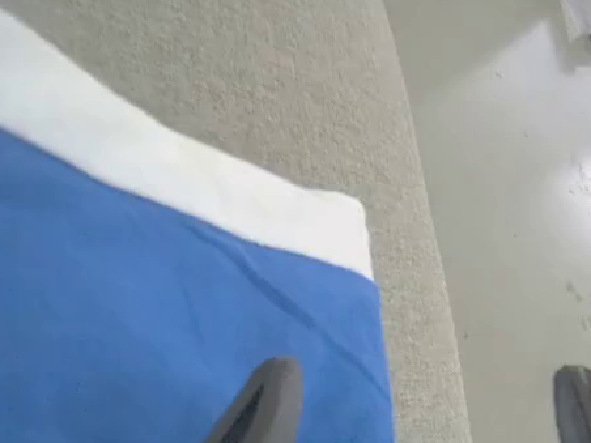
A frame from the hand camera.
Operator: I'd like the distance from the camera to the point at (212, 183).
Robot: About 21 cm.
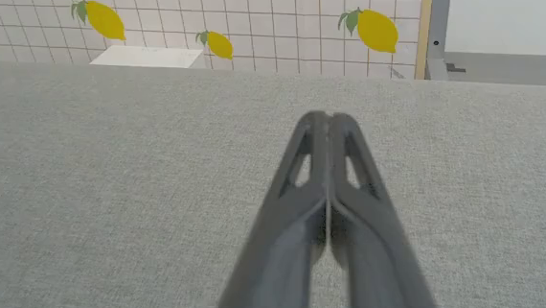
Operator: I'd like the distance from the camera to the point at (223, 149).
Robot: About 36 cm.
